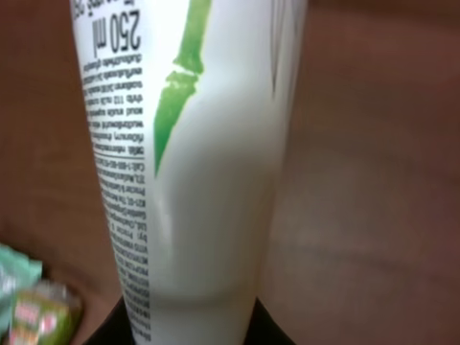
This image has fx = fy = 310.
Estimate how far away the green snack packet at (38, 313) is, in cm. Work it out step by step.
Actual size ≈ 5.7 cm
Edge pixels: (14, 310), (78, 320)
Size in pixels = √((78 − 14)² + (320 − 310)²) = 65 px
Distance from the camera = focal length × actual size ÷ size in pixels = 310 × 5.7 ÷ 65 = 27.2 cm
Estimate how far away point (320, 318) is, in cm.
26.4
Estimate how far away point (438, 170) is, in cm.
27.9
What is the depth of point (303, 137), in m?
0.313
